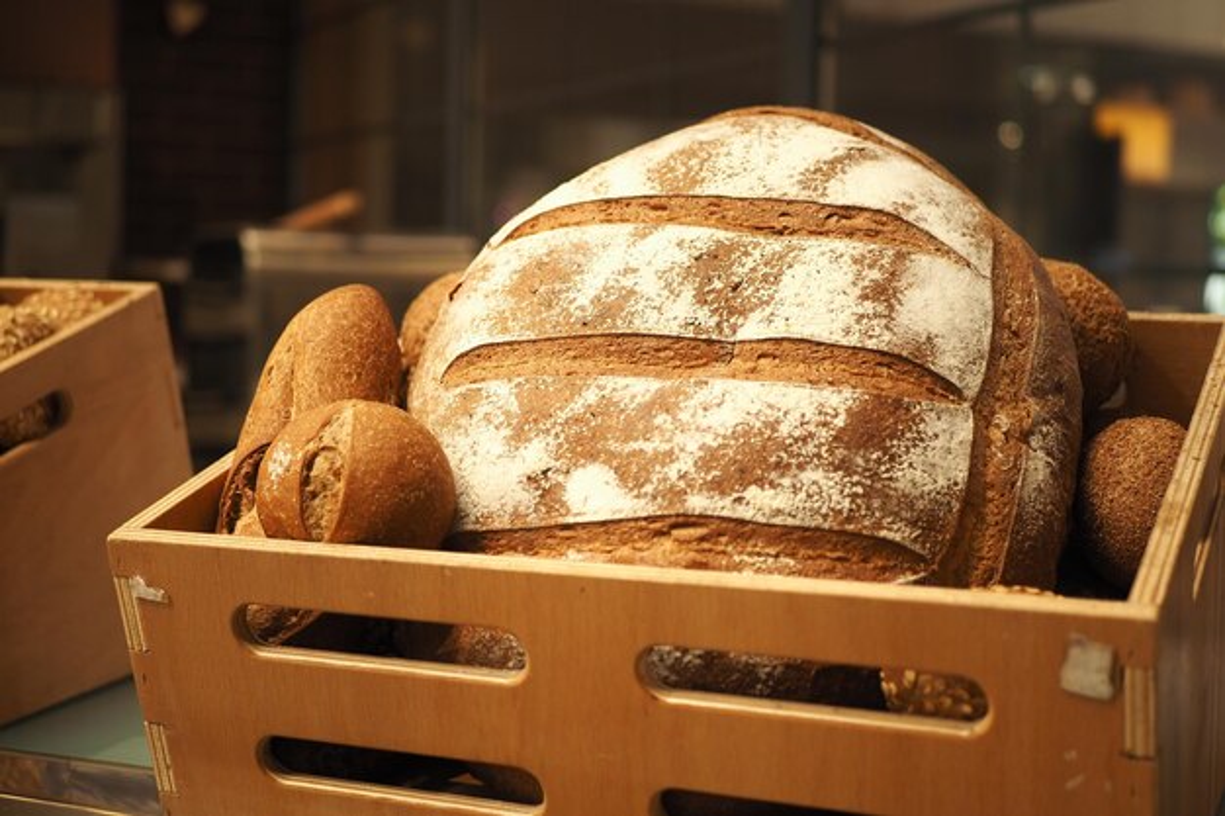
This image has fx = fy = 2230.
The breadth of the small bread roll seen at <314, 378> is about 6.8 centimeters.
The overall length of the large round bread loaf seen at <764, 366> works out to 31.3 centimeters.
